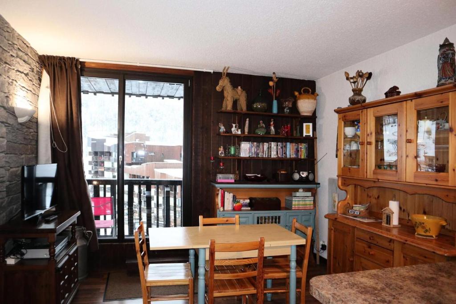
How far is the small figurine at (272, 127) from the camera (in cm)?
454.3
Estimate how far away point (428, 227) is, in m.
2.61
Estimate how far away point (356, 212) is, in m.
3.39
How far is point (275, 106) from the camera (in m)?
4.52
